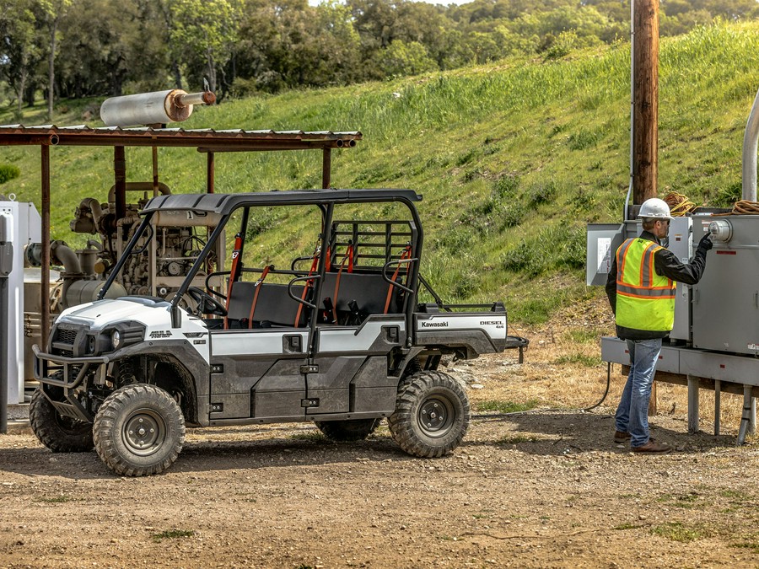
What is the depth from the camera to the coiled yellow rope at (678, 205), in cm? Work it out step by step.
Opposite edges: (667, 193), (692, 213)
Physical span across the view ≈ 31.0 cm
Span in the image = sqrt((692 - 667)^2 + (213 - 193)^2) = 32 px
Focal length ≈ 1130 px
Depth = focal length * physical span / span in the image = 1130 * 31.0 / 32 = 1094.7 cm
